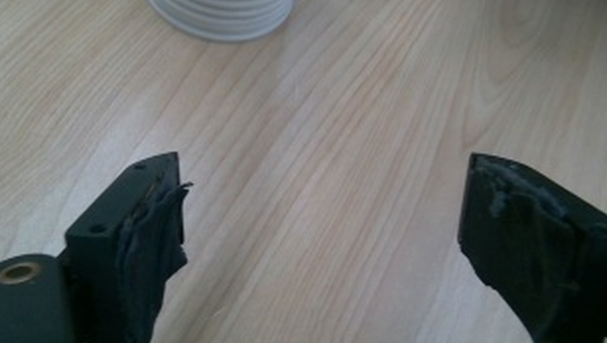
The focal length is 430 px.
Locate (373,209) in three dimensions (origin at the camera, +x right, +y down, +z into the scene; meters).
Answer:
(0.028, 0.016, 0.176)

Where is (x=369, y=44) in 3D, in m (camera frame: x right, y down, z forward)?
(0.032, -0.061, 0.210)

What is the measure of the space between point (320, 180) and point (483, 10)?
0.475 feet

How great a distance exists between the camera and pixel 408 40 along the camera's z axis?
0.217 metres

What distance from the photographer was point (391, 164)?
18.7cm

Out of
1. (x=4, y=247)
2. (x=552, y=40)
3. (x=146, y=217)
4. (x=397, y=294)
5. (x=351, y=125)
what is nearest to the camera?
(x=146, y=217)

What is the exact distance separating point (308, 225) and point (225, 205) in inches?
1.29

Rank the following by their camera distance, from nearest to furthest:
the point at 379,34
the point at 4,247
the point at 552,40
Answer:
the point at 4,247, the point at 379,34, the point at 552,40

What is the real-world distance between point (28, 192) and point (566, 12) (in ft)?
0.956

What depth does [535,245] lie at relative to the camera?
8.2cm

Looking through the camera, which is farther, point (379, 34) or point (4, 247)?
point (379, 34)

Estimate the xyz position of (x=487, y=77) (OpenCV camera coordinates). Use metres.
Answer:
(0.093, -0.047, 0.221)

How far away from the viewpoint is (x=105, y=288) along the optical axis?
0.065m

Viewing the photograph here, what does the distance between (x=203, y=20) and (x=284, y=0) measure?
0.036 meters

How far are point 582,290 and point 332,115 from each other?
128mm

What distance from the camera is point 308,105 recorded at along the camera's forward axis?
0.614 ft

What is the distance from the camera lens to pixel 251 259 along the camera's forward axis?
156 millimetres

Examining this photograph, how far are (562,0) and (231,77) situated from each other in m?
0.208

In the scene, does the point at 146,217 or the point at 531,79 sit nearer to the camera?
the point at 146,217

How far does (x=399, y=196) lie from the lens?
182 millimetres

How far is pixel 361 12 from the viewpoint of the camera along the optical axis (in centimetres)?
21.6

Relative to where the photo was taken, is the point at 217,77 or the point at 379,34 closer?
the point at 217,77

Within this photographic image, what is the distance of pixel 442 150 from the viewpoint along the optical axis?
197 millimetres
